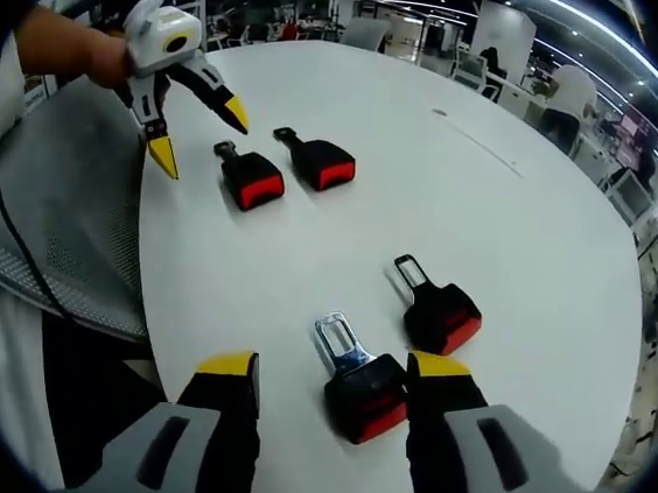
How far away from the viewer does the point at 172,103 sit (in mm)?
466

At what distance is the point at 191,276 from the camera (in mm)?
186

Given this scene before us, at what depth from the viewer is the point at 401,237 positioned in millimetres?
239

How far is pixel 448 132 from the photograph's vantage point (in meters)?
0.445

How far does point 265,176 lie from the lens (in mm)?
229

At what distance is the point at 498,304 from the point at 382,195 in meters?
0.177

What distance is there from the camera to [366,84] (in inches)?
21.34

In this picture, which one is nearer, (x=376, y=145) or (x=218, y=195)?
(x=218, y=195)

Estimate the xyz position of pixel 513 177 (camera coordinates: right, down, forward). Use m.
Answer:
(0.377, -0.142, 0.386)

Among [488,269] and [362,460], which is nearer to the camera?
[362,460]

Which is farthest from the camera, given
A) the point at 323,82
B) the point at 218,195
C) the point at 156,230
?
the point at 323,82

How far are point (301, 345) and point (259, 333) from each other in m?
0.031

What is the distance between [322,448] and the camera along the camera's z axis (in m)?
0.117

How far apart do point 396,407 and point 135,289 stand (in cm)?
22.7

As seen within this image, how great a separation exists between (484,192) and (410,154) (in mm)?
133

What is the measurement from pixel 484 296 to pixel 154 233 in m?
0.338

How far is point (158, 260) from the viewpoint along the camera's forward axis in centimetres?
19.1

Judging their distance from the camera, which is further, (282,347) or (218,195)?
(218,195)

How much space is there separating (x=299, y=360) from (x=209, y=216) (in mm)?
169

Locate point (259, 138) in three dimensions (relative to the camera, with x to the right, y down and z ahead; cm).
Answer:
(-10.4, -16.5, 34.0)

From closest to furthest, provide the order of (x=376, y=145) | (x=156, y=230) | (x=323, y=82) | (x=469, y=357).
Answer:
(x=469, y=357) → (x=156, y=230) → (x=376, y=145) → (x=323, y=82)

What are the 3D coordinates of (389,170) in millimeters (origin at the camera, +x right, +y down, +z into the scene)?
(81, -102, 316)

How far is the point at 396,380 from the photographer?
129 mm
